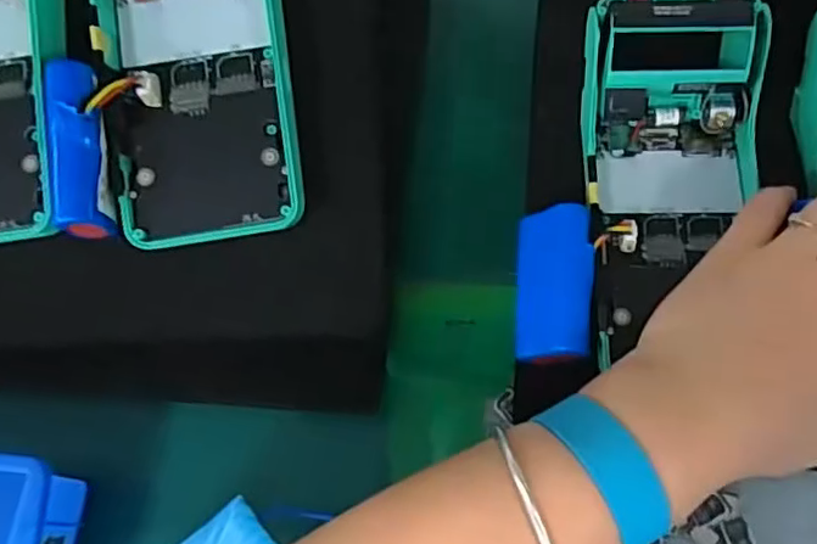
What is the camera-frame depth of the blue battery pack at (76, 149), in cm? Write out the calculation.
Edge pixels: (63, 59), (87, 239)
Physical size across the line of sight ≈ 7.4 cm
Apparent size = √((87 - 63)² + (239 - 59)²) = 182 px
Focal length ≈ 690 px
Distance from the camera = focal length · physical size / apparent size = 690 · 7.4 / 182 = 28.1 cm
